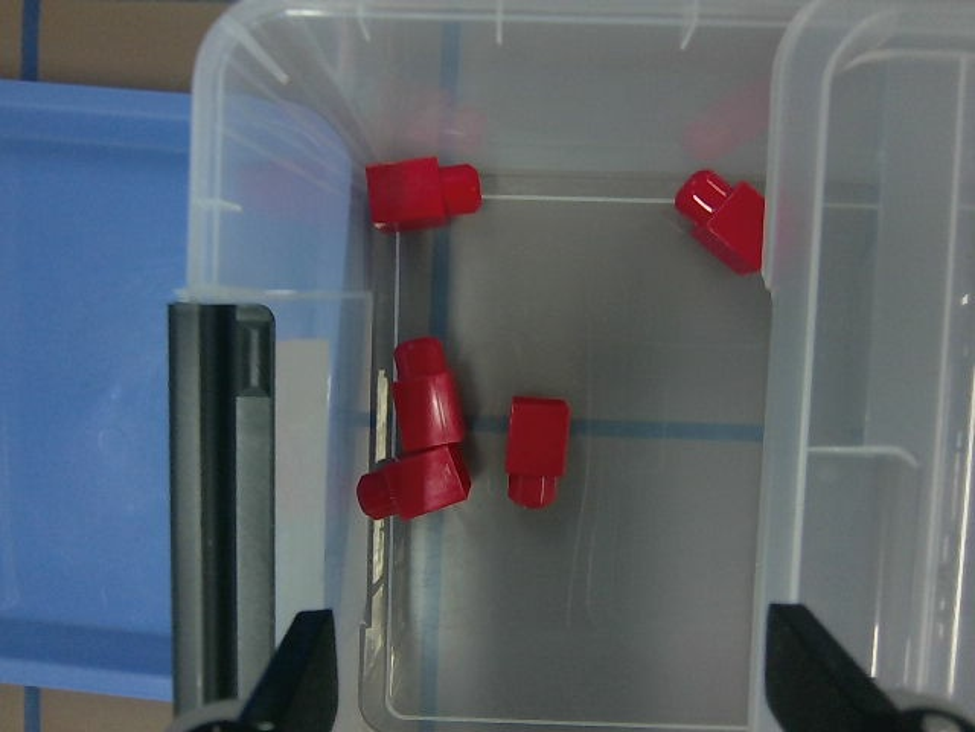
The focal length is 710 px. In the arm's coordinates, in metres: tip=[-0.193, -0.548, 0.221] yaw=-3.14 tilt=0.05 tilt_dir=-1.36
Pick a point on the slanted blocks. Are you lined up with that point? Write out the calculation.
Slanted blocks: pixel (419, 443)
Going straight down, the gripper lands at: (523, 457)
Offset right in the image ≈ -0.054 m
Offset up in the image ≈ 0.008 m
Image right, in the arm's axes = (cos(yaw), sin(yaw)) = (cos(-3.14), sin(-3.14)) = (-1.000, -0.002)
Image up, in the arm's axes = (-sin(yaw), cos(yaw)) = (0.002, -1.000)
Move = offset right · image right + offset up · image up = -0.054 · (-1.000, -0.002) + 0.008 · (0.002, -1.000) = (0.054, -0.008) m
Target = tip + move = (-0.193, -0.548) + (0.054, -0.008) = (-0.139, -0.556) m
Length of the move = √(0.054² + (-0.008)²) = 0.055 m
Lined up (within 0.02 m)? 0.055 ≥ 0.02, so no
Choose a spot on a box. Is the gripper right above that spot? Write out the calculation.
Box: pixel (282, 69)
Going straight down, the gripper lands at: (523, 457)
Offset right in the image ≈ -0.085 m
Offset up in the image ≈ 0.159 m
Image right, in the arm's axes = (cos(yaw), sin(yaw)) = (cos(-3.14), sin(-3.14)) = (-1.000, -0.002)
Image up, in the arm's axes = (-sin(yaw), cos(yaw)) = (0.002, -1.000)
Move = offset right · image right + offset up · image up = -0.085 · (-1.000, -0.002) + 0.159 · (0.002, -1.000) = (0.085, -0.159) m
Target = tip + move = (-0.193, -0.548) + (0.085, -0.159) = (-0.108, -0.707) m
Length of the move = √(0.085² + (-0.159)²) = 0.180 m
Lined up (within 0.02 m)? 0.180 ≥ 0.02, so no
